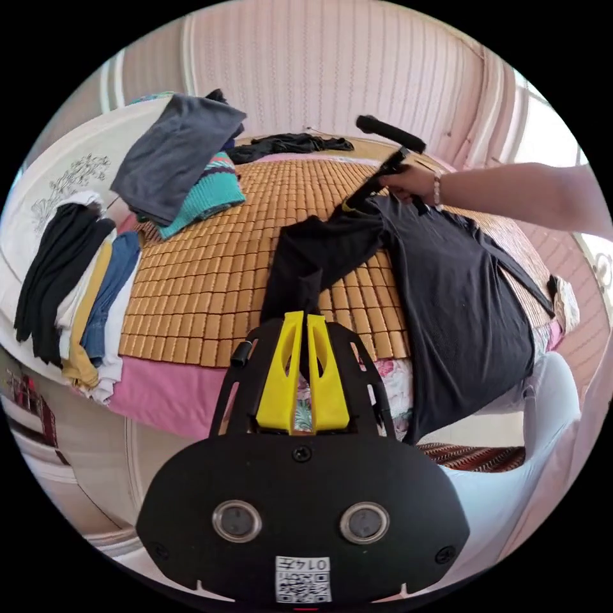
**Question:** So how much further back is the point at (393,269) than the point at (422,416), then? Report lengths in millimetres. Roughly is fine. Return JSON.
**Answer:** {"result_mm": 110}

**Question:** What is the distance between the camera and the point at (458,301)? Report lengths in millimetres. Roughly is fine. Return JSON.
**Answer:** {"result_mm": 277}

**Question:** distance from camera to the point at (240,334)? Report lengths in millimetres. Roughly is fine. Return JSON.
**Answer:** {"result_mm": 242}

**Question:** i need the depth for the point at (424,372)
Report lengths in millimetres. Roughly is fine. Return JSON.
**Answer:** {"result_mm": 214}

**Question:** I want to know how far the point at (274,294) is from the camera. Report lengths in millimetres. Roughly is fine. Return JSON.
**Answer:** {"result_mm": 267}

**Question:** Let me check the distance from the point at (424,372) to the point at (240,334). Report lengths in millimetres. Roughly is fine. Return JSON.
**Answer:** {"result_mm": 266}

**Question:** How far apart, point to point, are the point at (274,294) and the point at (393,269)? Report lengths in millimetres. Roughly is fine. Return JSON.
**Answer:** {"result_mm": 219}

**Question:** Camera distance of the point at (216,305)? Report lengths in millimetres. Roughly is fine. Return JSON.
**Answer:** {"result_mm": 263}

